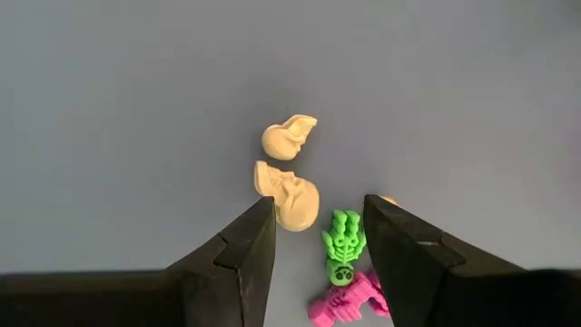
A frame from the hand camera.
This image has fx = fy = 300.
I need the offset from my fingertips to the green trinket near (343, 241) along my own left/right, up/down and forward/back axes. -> right by 1.6 cm / down by 2.5 cm / forward by 2.0 cm
